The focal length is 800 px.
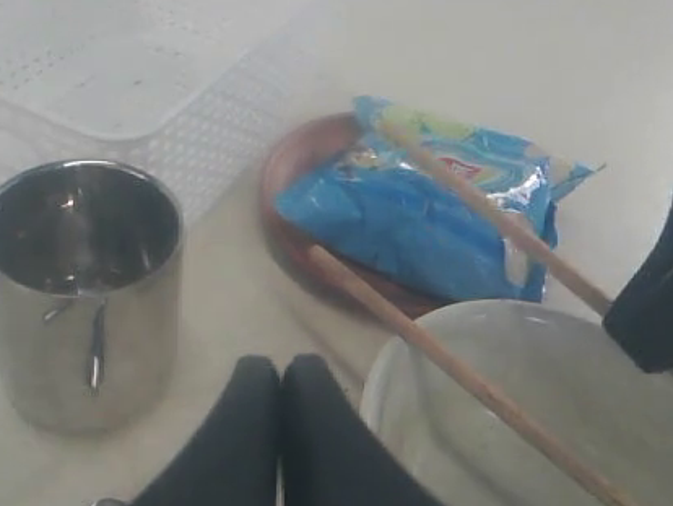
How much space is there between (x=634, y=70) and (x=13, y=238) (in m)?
0.440

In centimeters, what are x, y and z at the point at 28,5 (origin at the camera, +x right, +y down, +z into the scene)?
(-16.3, -13.1, 41.1)

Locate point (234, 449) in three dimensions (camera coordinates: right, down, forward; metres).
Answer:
(-0.011, 0.021, 0.086)

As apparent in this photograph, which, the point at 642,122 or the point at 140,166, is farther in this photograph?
the point at 642,122

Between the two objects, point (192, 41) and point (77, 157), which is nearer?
point (77, 157)

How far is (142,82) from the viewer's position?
1.530 ft

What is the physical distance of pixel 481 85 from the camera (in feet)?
1.694

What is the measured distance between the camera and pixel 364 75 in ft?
1.666

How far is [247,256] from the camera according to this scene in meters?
0.381

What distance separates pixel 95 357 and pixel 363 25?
1.179 ft

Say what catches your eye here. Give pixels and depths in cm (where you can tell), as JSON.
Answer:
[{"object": "reddish-brown plate", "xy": [280, 161], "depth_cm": 39.8}, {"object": "cup", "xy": [80, 292]}, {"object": "blue chips bag", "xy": [420, 210], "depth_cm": 33.3}]

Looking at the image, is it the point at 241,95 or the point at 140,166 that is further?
the point at 241,95

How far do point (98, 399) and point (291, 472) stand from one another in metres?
0.211

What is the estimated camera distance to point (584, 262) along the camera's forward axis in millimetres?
408

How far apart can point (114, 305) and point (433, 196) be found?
14.5 cm

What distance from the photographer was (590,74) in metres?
0.545

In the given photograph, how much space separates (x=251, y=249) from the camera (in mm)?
384

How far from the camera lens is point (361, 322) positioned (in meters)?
0.362
